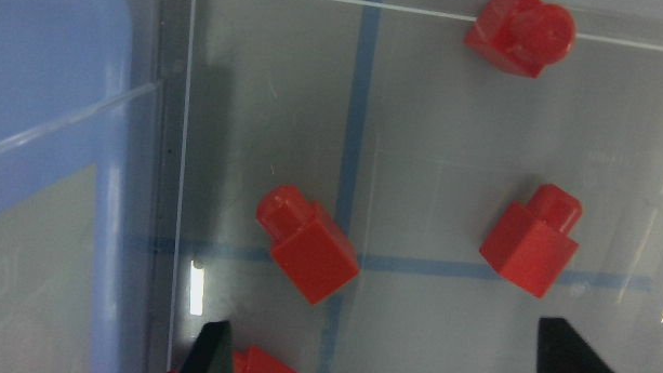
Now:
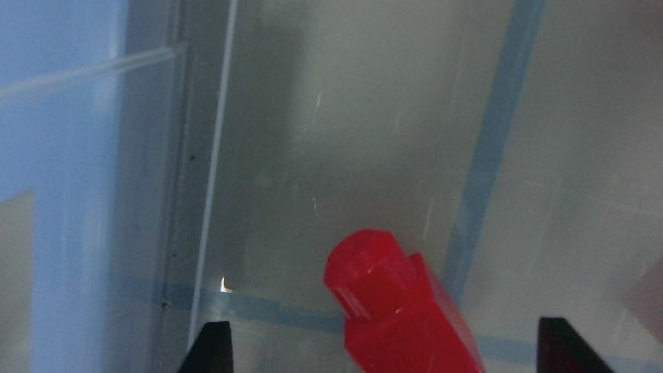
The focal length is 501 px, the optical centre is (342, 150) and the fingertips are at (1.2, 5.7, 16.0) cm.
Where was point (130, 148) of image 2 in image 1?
[130, 147]
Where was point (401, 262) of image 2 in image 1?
[301, 202]
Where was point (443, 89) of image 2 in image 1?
[321, 97]
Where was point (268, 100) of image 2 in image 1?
[214, 110]
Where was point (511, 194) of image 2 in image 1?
[372, 160]
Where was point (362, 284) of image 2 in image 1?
[276, 214]
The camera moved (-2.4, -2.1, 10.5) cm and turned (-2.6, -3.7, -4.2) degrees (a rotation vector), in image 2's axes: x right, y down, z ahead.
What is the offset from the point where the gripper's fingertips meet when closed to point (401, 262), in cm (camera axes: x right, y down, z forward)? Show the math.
Same point in image 1: (301, 202)
Lens distortion: small
Corrected for the turn = (301, 202) rotated by (2.6, 3.7, 4.2) degrees = (331, 177)
Shift in y = 177 − 262 = -85 px
Pixels from centre = 177 − 150 = 27 px
Depth = (focal length × move down − pixels from centre × move ahead) / shift = (501 × (-2.1) − 27 × 10.5) / (-85) = (-1052.1 − 283.5) / (-85) = -1335.6 / (-85) = 15.7 cm
Right of the camera = (x − centre x) × depth / focal length = (401 − 342) × 15.7 / 501 = 1.8 cm
Down from the camera = (y − centre y) × depth / focal length = (262 − 150) × 15.7 / 501 = 3.5 cm
From the fingertips = (right, down, depth) − fingertips = (1.8, 3.5, 15.7) − (1.2, 5.7, 16.0) = (0.6, -2.2, -0.3) cm
Between the fingers? no
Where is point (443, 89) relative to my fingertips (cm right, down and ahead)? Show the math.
Same point in image 1: (321, 97)
Lens distortion: small
Corrected for the turn = (321, 97) rotated by (2.6, 3.7, 4.2) degrees = (358, 74)
Shift in x = 358 − 443 = -85 px
Pixels from centre = 358 − 342 = 16 px
Depth = (focal length × move right − pixels from centre × move ahead) / shift = (501 × (-2.4) − 16 × 10.5) / (-85) = (-1202.4 − 168) / (-85) = -1370.4 / (-85) = 16.1 cm
Right of the camera = (x − centre x) × depth / focal length = (443 − 342) × 16.1 / 501 = 3.2 cm
Down from the camera = (y − centre y) × depth / focal length = (89 − 150) × 16.1 / 501 = -2.0 cm
From the fingertips = (right, down, depth) − fingertips = (3.2, -2.0, 16.1) − (1.2, 5.7, 16.0) = (2.0, -7.7, 0.1) cm
Between the fingers? no
